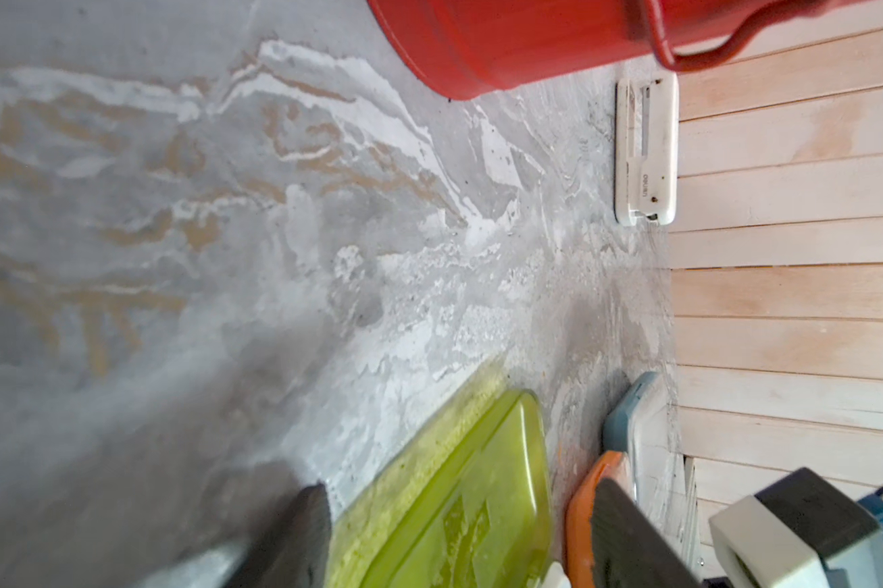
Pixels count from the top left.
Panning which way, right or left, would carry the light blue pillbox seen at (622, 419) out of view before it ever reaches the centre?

Left

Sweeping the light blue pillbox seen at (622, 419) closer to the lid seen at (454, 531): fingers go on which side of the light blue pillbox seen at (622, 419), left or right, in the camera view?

Right

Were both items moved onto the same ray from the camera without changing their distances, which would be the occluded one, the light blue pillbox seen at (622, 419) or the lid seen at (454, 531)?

The light blue pillbox

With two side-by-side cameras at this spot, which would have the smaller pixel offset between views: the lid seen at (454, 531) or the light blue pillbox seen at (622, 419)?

The light blue pillbox

